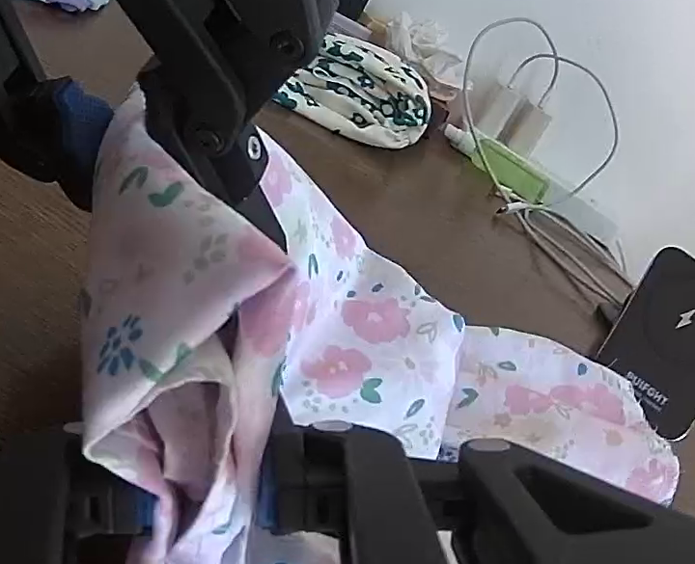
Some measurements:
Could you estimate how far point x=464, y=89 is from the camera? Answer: Depth: 0.761 metres.
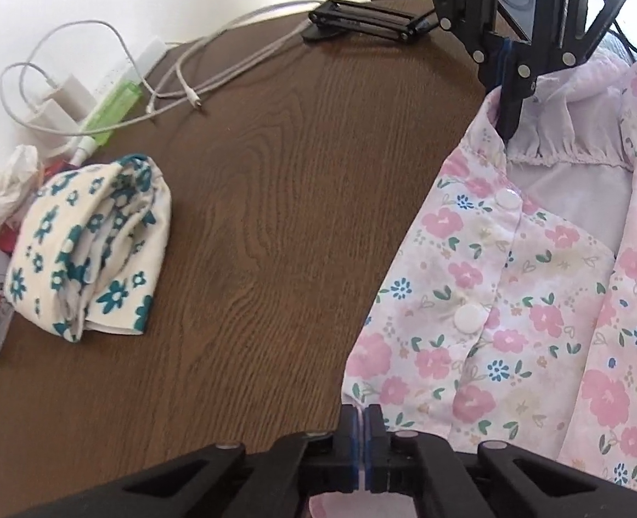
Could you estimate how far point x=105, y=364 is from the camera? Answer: Depth: 0.255 metres.
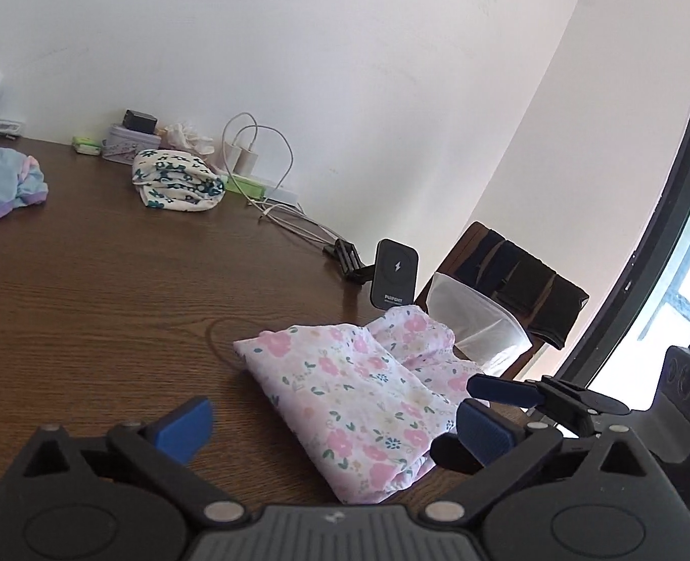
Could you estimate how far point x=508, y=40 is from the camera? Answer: Depth: 1.003 metres.
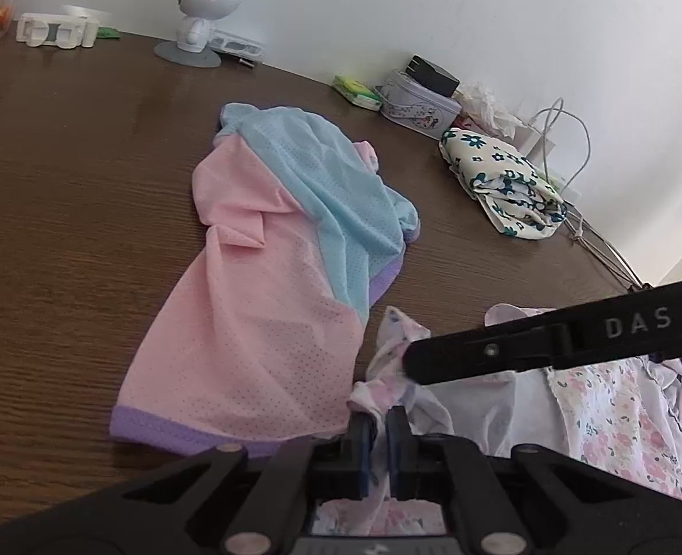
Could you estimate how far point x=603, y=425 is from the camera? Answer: Depth: 0.273 metres.
